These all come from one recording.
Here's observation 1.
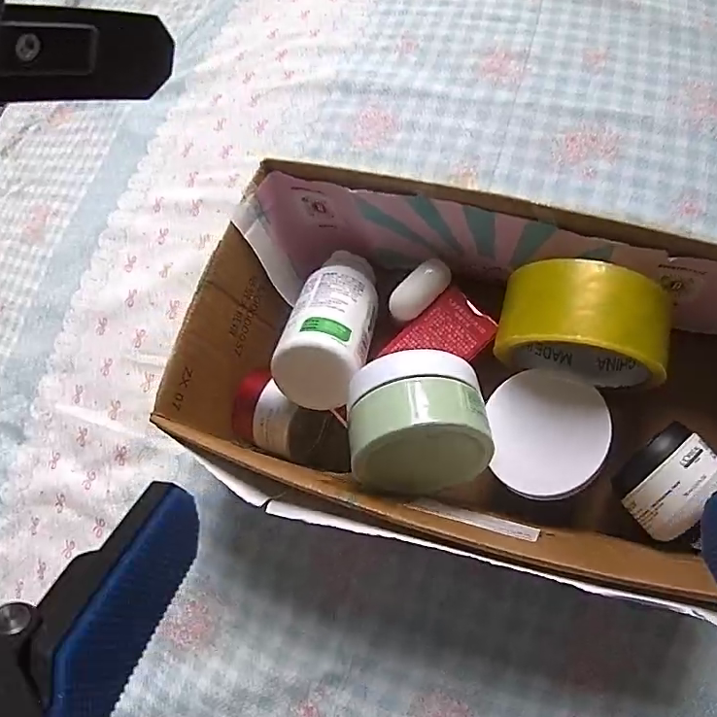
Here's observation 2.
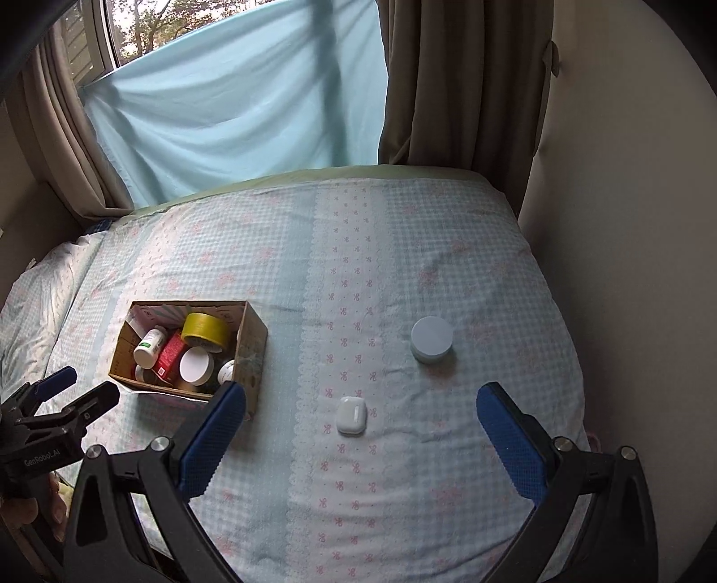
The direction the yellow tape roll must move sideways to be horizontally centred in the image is right.
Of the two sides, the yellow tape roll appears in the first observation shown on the right.
